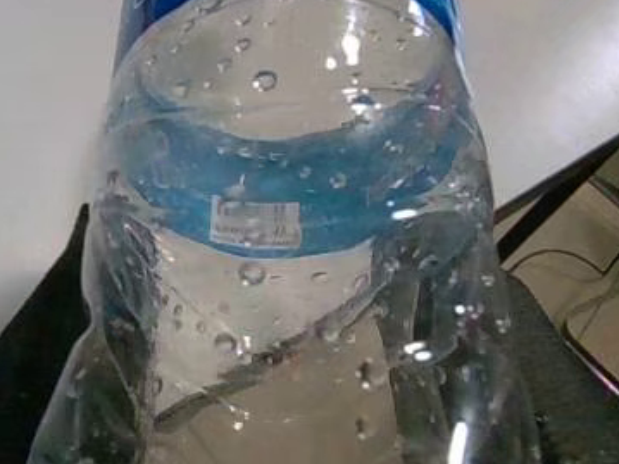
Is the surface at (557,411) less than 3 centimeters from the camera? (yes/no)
no
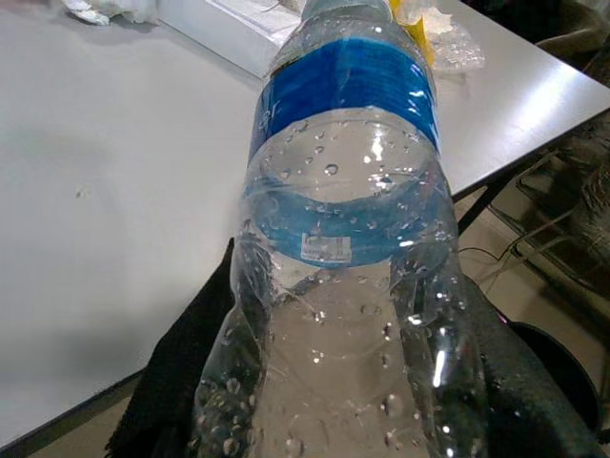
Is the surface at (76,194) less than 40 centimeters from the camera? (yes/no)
yes
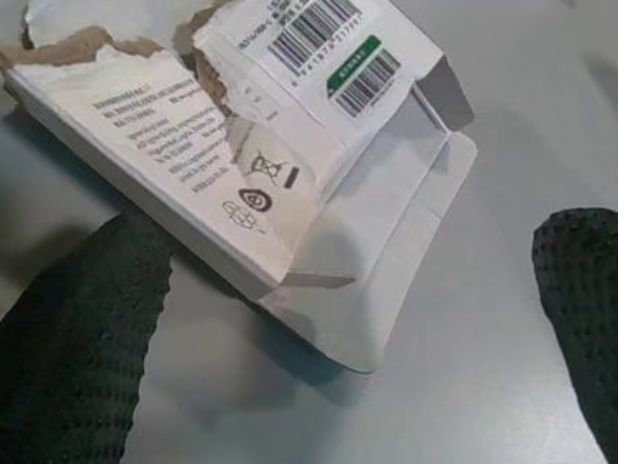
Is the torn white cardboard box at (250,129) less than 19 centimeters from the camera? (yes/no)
yes
